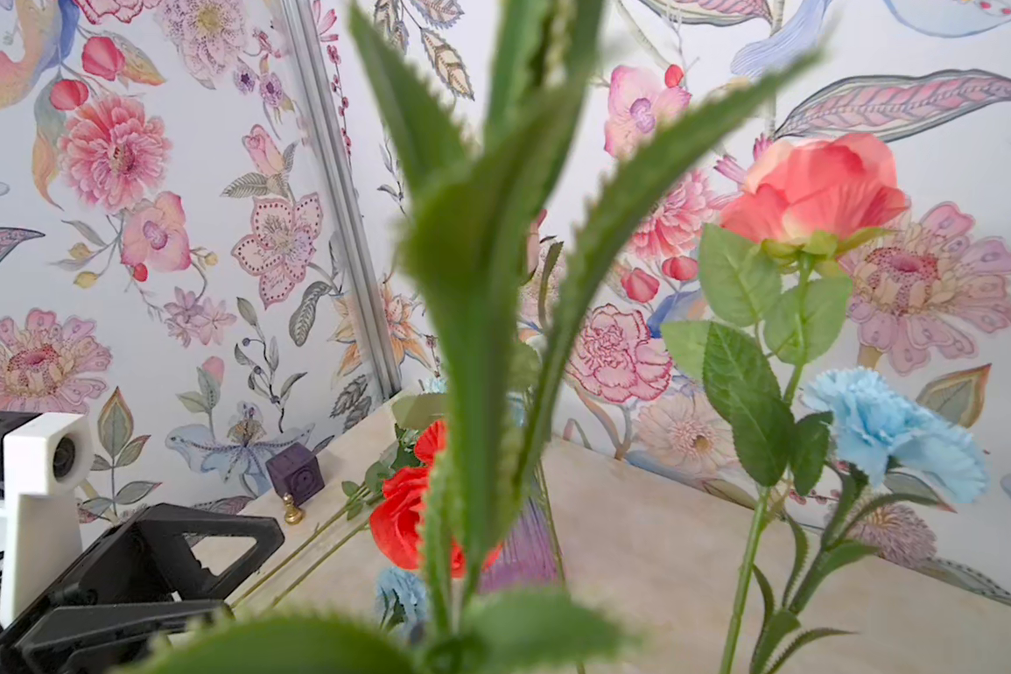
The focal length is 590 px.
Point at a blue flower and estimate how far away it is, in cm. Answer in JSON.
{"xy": [884, 427], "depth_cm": 24.8}
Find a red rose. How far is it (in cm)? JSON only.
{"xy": [406, 496], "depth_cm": 34.1}
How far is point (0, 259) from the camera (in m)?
0.65
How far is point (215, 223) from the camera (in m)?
0.83
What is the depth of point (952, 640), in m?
0.52
